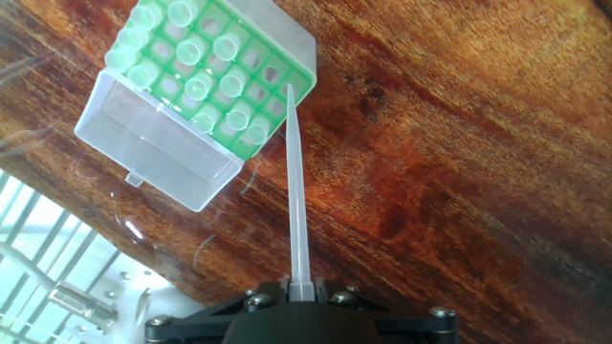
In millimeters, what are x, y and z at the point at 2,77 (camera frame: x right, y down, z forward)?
(-313, -92, 442)

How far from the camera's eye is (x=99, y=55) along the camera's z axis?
426 millimetres

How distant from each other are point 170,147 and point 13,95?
0.636ft

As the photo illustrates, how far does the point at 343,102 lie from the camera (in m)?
0.436

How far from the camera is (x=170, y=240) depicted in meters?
0.535

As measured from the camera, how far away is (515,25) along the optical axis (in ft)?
1.285

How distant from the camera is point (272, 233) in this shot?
524 mm

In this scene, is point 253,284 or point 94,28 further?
point 253,284

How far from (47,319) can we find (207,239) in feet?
0.952

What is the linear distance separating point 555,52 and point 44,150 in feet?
1.750

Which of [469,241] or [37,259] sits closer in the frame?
[469,241]

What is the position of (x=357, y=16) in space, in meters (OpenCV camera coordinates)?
(0.044, -0.139, 0.396)

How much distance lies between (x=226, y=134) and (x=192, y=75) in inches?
1.83

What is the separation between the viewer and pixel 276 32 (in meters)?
0.304

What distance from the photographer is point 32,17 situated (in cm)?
41.1

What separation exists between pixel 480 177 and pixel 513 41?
0.145 m

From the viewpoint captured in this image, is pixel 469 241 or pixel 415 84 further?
pixel 469 241

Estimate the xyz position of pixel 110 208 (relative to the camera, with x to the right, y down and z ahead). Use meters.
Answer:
(-0.236, 0.048, 0.515)

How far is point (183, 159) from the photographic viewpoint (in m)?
0.406

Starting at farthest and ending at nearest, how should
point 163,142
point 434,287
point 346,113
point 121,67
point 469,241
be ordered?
point 434,287
point 469,241
point 346,113
point 163,142
point 121,67

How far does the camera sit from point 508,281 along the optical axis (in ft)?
1.770

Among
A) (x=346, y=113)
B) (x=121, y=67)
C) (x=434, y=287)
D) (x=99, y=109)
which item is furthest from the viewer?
(x=434, y=287)

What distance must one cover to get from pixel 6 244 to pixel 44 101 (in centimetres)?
22.1
